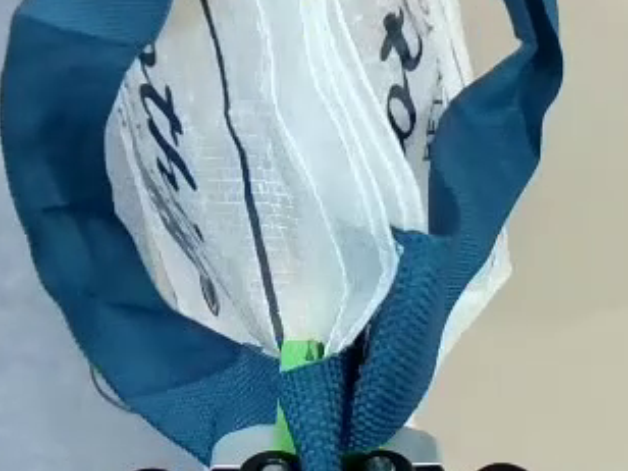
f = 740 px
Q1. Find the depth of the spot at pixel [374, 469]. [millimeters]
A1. around 112 mm

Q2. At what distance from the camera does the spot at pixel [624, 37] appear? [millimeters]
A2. around 382 mm

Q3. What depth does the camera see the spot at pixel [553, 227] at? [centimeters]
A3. around 41.1 cm

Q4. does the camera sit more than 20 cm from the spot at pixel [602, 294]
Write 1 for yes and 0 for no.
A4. 1

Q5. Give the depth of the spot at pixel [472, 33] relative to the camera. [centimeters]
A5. around 37.8 cm

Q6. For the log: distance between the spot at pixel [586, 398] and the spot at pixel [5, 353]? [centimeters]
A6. around 119.8 cm

